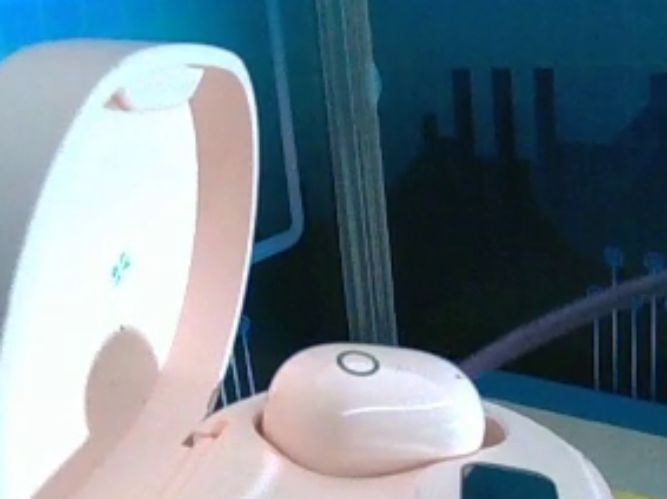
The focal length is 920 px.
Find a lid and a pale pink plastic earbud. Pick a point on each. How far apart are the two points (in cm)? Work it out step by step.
Lid: at (69, 255), depth ~ 7.0 cm
Pale pink plastic earbud: at (352, 408), depth ~ 8.2 cm
Difference in the image plane ~ 2.6 cm
Depth difference = 8.2 - 7.0 = 1.2 cm
Distance = sqrt(difference in the image plane**2 + depth difference**2) = sqrt(2.6**2 + 1.2**2) = 2.9 cm
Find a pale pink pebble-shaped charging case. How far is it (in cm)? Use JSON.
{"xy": [64, 366], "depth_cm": 7.3}
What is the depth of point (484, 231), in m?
0.90
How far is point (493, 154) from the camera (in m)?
0.87
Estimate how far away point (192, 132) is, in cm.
8.5
